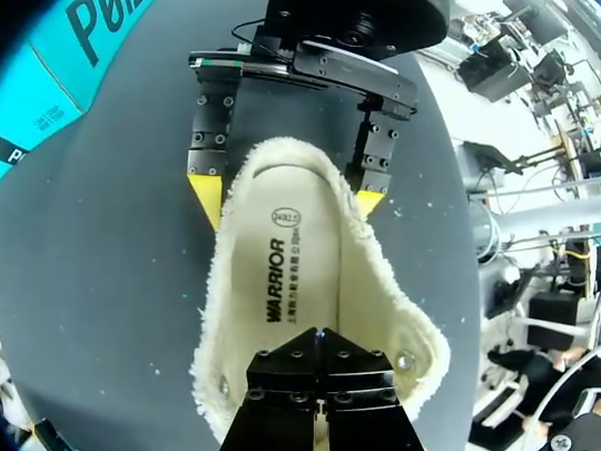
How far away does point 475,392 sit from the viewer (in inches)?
6.95

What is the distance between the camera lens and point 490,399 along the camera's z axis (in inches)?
40.20

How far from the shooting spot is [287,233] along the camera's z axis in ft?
0.464

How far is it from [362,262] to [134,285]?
0.529 ft

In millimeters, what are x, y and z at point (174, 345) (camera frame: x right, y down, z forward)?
(-95, 84, 138)

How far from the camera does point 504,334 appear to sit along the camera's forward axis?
1.119 m

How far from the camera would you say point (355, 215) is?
0.407 feet

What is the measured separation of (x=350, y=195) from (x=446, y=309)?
0.512ft

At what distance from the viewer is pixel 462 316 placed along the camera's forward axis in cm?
18.5

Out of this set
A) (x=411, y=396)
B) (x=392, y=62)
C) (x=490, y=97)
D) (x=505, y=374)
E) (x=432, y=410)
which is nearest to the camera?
(x=411, y=396)

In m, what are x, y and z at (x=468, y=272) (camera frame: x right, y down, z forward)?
(0.171, 0.045, 0.194)

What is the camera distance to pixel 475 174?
77.7cm

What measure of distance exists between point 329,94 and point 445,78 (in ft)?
6.364

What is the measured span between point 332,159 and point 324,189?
4.9cm

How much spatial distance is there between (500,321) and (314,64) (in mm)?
1888

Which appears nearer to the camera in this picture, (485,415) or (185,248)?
(185,248)

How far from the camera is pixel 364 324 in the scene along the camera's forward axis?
0.383ft

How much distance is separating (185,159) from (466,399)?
15.31 inches

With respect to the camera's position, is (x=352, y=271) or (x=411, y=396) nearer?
(x=411, y=396)

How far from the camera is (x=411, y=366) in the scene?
0.081 meters

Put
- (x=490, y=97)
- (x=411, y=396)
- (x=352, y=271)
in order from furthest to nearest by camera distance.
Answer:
(x=490, y=97) → (x=352, y=271) → (x=411, y=396)

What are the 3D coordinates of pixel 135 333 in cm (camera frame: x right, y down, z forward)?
(-12.9, 7.7, 13.3)
